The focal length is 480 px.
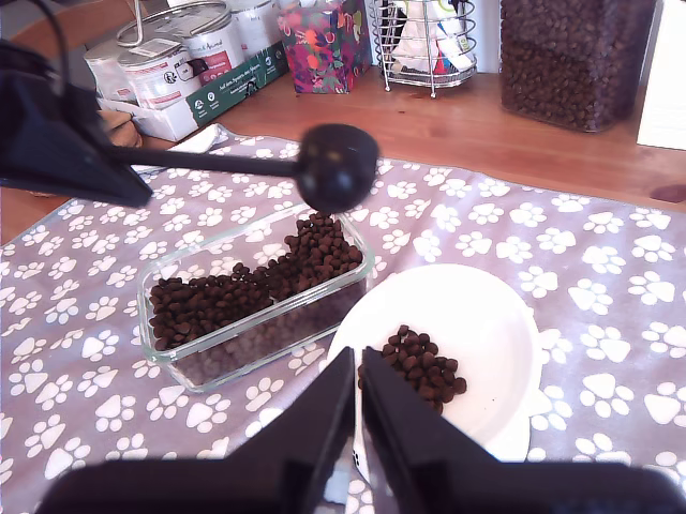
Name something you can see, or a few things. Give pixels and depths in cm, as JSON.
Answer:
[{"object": "kibble", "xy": [417, 365], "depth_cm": 30.8}, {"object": "bowl", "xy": [482, 354], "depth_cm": 29.7}, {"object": "dish", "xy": [173, 354], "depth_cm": 33.7}, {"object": "spoon", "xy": [334, 165], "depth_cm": 22.8}]

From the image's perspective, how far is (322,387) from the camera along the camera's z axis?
105 millimetres

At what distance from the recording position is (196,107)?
29.92 inches

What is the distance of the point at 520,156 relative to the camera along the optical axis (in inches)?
21.62

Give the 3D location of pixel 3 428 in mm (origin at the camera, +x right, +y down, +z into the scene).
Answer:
(-284, 139, 397)

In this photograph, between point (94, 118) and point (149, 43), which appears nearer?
point (94, 118)

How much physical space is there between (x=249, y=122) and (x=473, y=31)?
35.0 cm

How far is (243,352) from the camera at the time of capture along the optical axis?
36.9cm

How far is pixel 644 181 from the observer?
47.7cm

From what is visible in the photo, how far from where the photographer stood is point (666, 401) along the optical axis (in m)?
0.309

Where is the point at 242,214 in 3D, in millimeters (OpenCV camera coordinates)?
(-125, -52, 564)

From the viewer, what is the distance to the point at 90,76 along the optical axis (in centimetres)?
77.2

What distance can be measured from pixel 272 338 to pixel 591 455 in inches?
8.95

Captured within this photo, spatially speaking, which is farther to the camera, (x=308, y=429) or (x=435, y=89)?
(x=435, y=89)

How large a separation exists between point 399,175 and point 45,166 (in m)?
0.381

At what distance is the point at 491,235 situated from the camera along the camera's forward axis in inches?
18.02

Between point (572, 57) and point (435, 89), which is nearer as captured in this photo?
point (572, 57)

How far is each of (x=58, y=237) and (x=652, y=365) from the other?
2.084 ft
